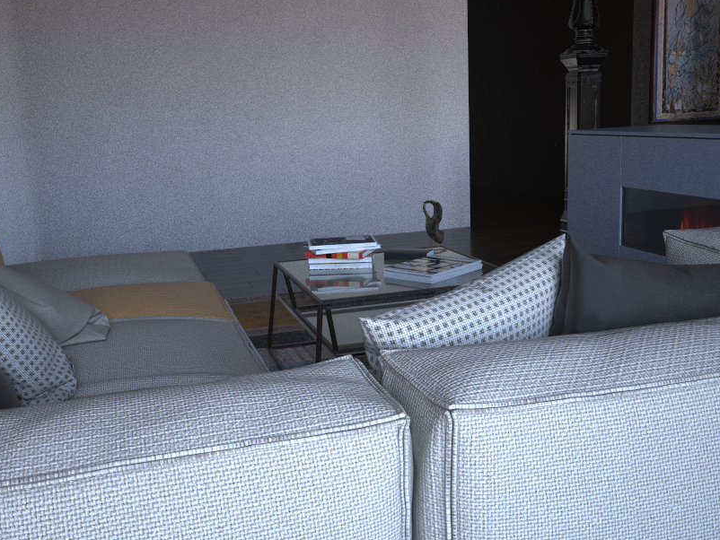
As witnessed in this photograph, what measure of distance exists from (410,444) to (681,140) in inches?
117

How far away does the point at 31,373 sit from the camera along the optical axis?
173cm

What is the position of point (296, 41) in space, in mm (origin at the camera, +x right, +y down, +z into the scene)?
(-478, -1723, 5980)

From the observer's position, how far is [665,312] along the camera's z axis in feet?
4.66

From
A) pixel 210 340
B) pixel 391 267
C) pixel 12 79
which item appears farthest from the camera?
pixel 12 79

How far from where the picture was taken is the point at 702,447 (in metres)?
1.11

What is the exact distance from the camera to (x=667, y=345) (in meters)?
1.19

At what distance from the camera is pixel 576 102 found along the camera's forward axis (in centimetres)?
461

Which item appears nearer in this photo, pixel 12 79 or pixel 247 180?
pixel 12 79

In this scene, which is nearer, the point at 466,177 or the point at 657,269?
the point at 657,269

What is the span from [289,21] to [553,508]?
5.41 metres

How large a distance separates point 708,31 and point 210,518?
7.19 m

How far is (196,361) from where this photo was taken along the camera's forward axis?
2022mm

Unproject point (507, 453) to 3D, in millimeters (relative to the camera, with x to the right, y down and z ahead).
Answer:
(188, 234, 1025)

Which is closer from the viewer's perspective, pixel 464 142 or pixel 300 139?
pixel 300 139

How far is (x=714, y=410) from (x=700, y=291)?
385 millimetres

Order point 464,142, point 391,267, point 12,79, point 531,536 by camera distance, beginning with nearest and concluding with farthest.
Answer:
1. point 531,536
2. point 391,267
3. point 12,79
4. point 464,142

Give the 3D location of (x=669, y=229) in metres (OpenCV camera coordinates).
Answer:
(1.42, -0.19, 3.72)

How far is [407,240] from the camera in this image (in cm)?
611

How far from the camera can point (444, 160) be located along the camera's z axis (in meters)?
6.50

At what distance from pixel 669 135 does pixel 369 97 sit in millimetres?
3004

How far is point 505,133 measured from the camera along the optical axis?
29.9ft

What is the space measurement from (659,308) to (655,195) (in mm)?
2559
